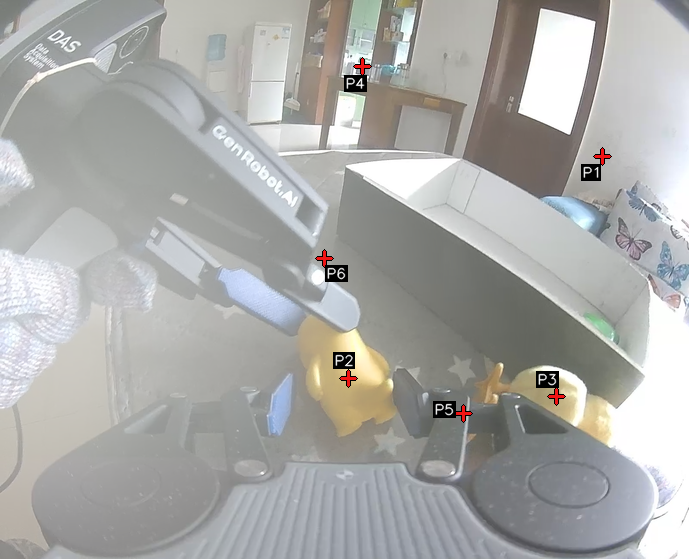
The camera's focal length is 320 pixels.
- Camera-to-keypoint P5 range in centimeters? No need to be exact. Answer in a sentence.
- Seen from the camera, keypoint P5 lies at a depth of 8 centimeters.
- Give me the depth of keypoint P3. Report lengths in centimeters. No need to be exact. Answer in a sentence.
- Keypoint P3 lies at roughly 11 centimeters from the camera.
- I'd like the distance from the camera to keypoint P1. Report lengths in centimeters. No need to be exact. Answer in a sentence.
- From the lens, keypoint P1 is about 126 centimeters away.
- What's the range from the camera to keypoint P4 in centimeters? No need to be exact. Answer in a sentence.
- The distance between the lens and keypoint P4 is 356 centimeters.
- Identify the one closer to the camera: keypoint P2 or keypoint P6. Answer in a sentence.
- Between keypoint P2 and keypoint P6, the one closer to the camera is keypoint P2.
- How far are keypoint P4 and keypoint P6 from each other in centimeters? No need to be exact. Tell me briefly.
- Straight-line distance, keypoint P4 to keypoint P6: 453 centimeters.
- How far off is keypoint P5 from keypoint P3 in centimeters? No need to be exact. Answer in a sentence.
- The real-world distance between keypoint P3 and keypoint P5 is approximately 7 centimeters.
